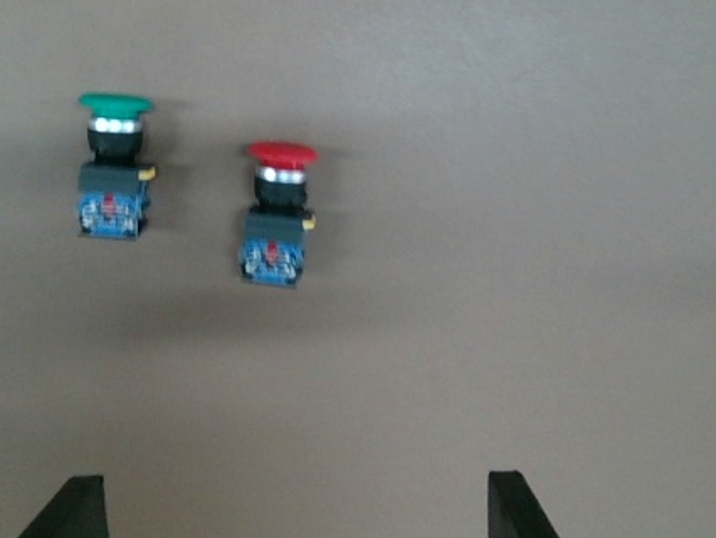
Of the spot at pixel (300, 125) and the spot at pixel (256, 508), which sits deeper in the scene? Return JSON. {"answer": "spot at pixel (256, 508)"}
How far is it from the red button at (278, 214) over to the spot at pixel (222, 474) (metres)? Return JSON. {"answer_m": 0.18}
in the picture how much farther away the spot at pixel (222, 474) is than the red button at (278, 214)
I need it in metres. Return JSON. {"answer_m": 0.06}
